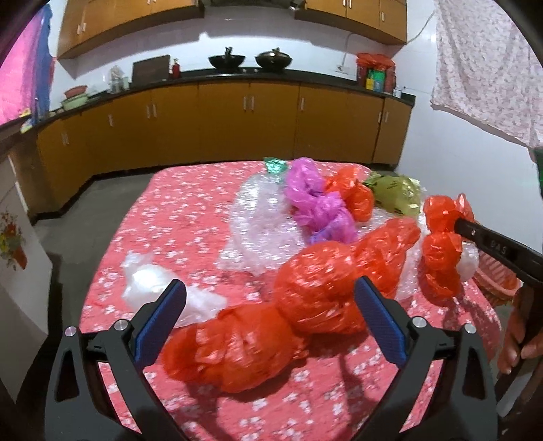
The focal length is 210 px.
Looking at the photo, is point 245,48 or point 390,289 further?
point 245,48

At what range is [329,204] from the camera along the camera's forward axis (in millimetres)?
225

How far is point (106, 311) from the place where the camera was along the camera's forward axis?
0.16 meters

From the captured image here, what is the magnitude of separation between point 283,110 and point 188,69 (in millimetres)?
1059

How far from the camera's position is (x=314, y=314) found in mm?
128

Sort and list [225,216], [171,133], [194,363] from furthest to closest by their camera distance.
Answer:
[171,133]
[225,216]
[194,363]

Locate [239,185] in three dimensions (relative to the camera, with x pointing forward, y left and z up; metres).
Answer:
(0.388, 0.061, 0.067)

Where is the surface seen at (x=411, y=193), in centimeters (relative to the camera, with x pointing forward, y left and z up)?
(27.5, -21.9, 4.3)

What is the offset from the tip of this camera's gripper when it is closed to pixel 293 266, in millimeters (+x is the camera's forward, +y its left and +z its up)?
(10, -15, 3)

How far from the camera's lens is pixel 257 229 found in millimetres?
222

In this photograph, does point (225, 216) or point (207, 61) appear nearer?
point (225, 216)

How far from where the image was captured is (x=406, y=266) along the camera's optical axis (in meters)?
0.20

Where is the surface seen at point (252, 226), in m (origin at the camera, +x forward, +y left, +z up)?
(0.219, 0.020, -0.006)

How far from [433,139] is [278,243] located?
1.90 meters

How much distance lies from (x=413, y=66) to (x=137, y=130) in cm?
254.2

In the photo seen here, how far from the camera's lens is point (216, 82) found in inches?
48.12

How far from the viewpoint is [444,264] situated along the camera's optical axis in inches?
6.76

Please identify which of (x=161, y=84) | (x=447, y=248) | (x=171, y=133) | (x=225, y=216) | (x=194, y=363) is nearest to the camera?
(x=194, y=363)

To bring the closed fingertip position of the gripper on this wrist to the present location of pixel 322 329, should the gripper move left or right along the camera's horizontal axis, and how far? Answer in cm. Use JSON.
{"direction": "right", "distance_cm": 3.6}

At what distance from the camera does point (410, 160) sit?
5.394ft

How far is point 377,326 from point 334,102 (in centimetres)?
172.6

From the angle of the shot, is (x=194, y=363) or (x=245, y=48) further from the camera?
(x=245, y=48)

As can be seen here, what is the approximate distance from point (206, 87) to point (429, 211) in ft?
5.06

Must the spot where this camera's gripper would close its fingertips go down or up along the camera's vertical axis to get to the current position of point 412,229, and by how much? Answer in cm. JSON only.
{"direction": "up", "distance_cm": 2.7}

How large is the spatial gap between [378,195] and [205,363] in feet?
1.08

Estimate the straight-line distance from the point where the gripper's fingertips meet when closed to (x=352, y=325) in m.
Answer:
0.07

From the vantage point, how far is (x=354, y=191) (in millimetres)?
259
